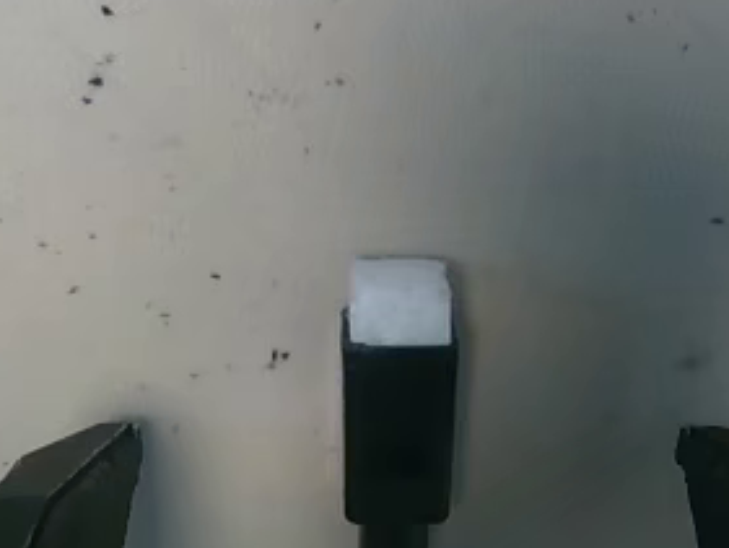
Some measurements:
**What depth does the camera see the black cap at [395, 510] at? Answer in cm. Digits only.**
12.6

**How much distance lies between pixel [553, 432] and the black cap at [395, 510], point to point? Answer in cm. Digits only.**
2.2

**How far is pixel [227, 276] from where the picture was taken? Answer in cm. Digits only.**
12.1

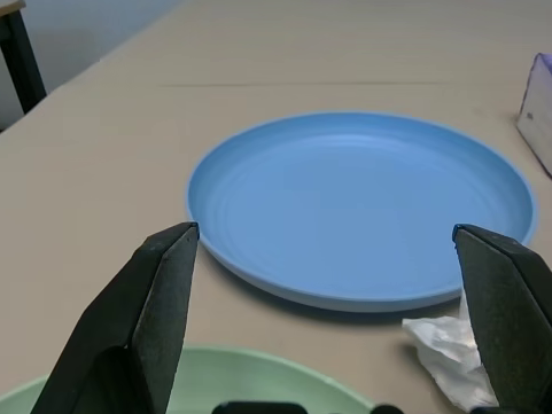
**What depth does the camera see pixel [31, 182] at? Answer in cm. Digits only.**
34.0

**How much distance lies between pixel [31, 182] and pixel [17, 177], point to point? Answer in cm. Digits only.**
2.1

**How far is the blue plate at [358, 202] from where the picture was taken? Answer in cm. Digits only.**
27.7

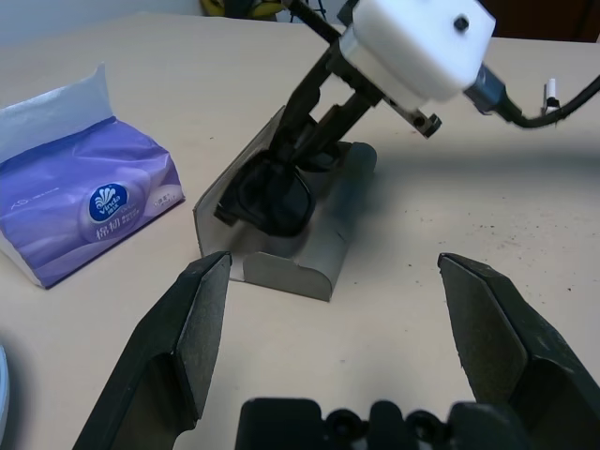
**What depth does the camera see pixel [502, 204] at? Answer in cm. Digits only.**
27.4

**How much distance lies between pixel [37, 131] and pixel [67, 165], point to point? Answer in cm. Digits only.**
2.6

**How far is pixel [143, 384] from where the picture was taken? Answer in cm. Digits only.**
6.9

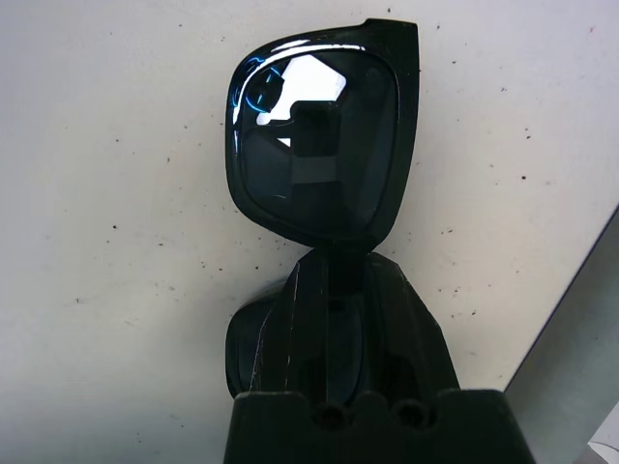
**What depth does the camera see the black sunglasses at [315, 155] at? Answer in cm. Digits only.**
11.0

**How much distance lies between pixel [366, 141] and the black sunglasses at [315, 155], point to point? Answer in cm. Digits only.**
1.5

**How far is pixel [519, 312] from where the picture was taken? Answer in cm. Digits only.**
15.8

